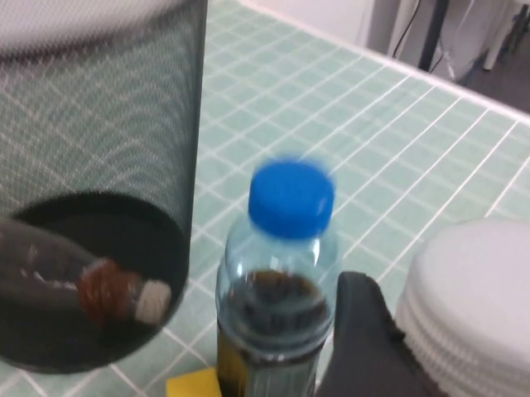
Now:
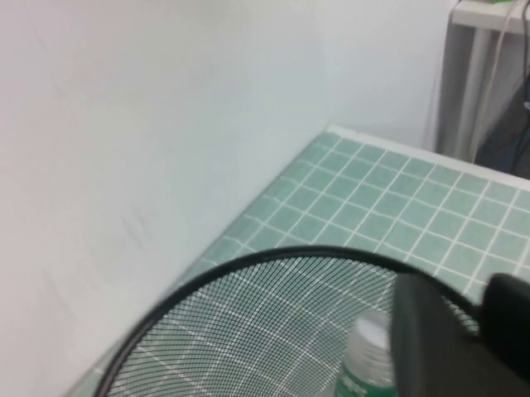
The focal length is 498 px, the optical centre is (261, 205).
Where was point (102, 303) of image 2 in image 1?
out of view
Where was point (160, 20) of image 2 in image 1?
out of view
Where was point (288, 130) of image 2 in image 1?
out of view
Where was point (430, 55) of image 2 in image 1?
out of view
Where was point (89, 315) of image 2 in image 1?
out of view
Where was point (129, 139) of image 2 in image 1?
out of view
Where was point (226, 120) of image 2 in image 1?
out of view
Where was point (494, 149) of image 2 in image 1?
hidden
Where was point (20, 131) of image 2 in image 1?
out of view
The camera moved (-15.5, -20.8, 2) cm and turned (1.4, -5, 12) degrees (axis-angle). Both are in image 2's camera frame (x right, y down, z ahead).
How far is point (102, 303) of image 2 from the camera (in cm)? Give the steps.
Same point in image 1: out of view, so can't triangulate
Depth ~ 54.1 cm
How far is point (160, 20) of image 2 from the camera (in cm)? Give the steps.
Same point in image 1: out of view, so can't triangulate
Depth ~ 46.7 cm
